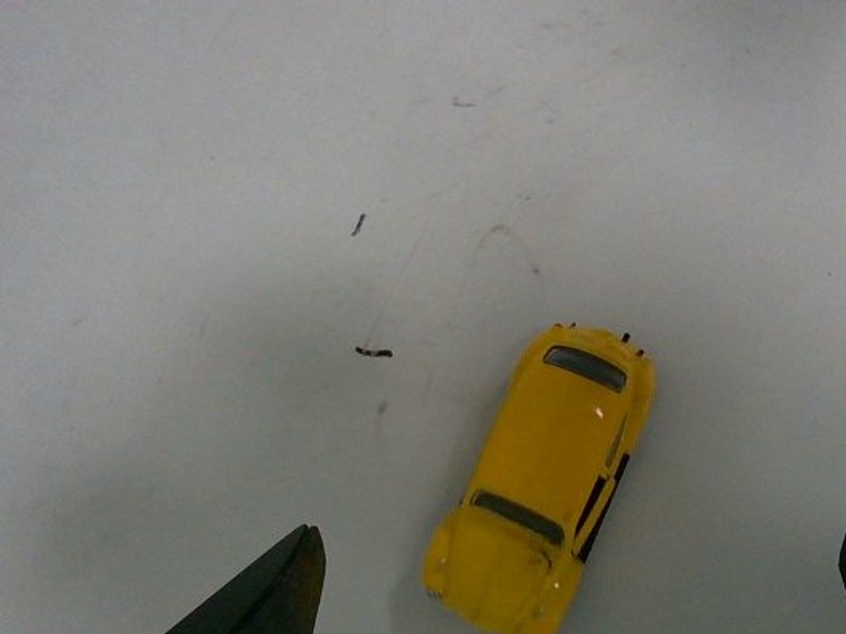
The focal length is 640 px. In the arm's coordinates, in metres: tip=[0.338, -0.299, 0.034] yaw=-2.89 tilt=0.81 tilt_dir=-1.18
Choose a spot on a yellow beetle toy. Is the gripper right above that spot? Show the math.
Yellow beetle toy: at (546, 480)
Going straight down, the gripper lands at: (583, 551)
Error right in the picture ~ -0.010 m
Error up in the picture ~ 0.019 m
Picture right, in the arm's axes = (cos(yaw), sin(yaw)) = (cos(-2.89), sin(-2.89)) = (-0.969, -0.249)
Picture up, in the arm's axes = (-sin(yaw), cos(yaw)) = (0.249, -0.969)
Move = error right * picture right + error up * picture up = -0.010 * (-0.969, -0.249) + 0.019 * (0.249, -0.969) = (0.014, -0.016) m
Goal = tip + move = (0.338, -0.299) + (0.014, -0.016) = (0.352, -0.315) m
Length of the move = sqrt(0.014**2 + (-0.016)**2) = 0.021 m
Lined up (within 0.02 m)? 0.021 >= 0.02, so no
